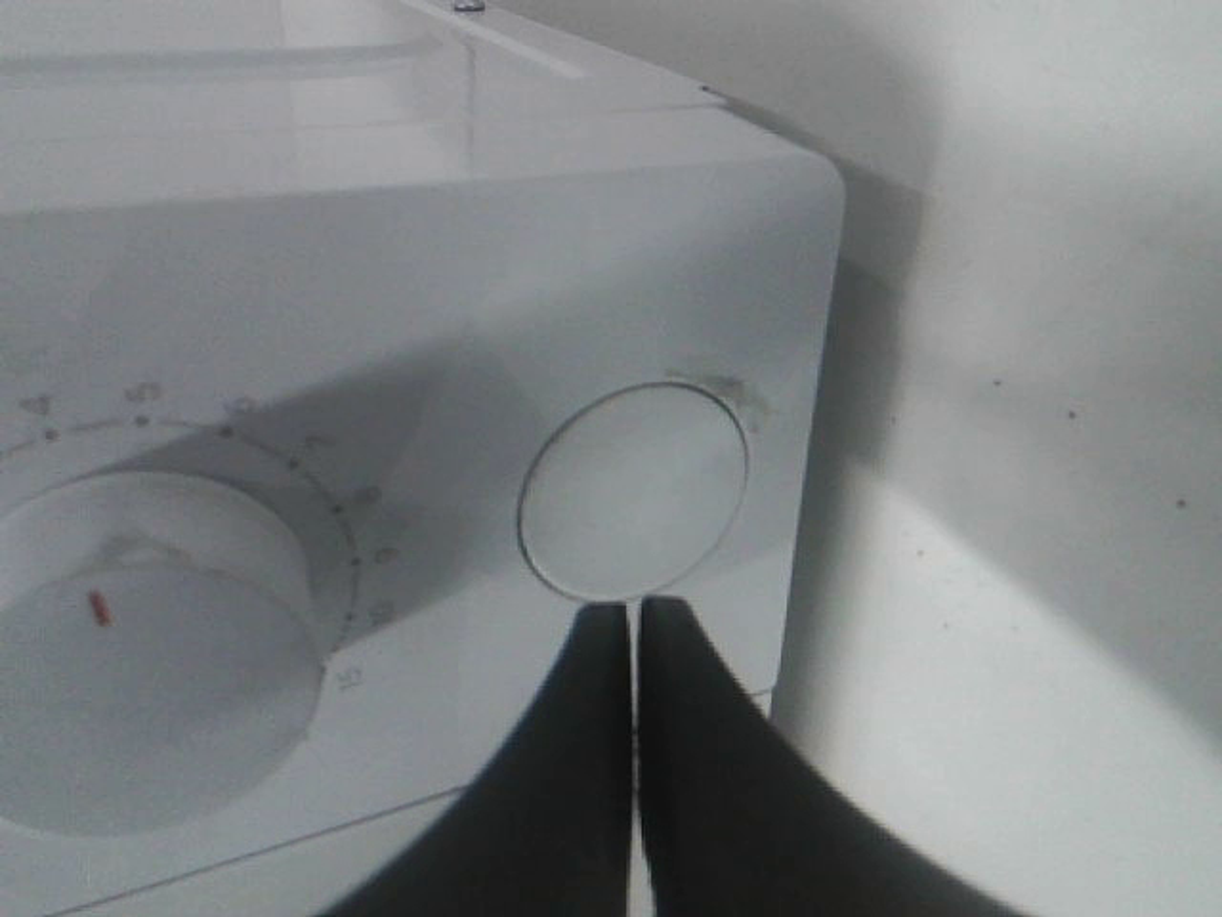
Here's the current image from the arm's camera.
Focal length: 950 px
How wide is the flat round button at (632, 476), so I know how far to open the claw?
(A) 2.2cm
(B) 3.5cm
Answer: (B)
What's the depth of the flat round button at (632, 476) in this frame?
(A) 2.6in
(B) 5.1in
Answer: (B)
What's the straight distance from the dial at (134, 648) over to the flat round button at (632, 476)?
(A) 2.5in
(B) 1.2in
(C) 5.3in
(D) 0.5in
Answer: (A)
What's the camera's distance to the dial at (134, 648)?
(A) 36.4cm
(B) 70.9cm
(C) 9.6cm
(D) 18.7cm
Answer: (C)
